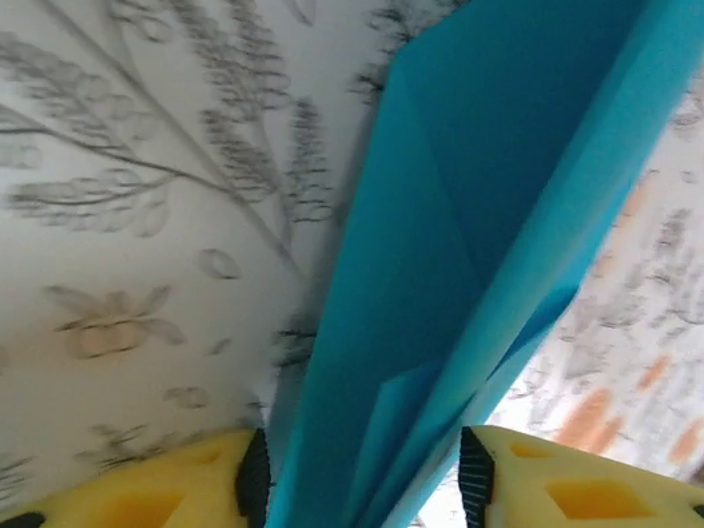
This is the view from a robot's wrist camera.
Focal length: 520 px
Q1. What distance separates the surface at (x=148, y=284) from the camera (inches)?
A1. 2.7 inches

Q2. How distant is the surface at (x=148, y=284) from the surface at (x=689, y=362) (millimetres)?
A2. 284 millimetres

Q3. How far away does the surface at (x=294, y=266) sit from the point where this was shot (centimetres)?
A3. 8.2 centimetres

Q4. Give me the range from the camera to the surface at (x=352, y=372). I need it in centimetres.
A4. 9.0 centimetres

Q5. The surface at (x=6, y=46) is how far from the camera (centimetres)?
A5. 4.9 centimetres

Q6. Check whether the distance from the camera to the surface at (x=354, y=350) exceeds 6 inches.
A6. No

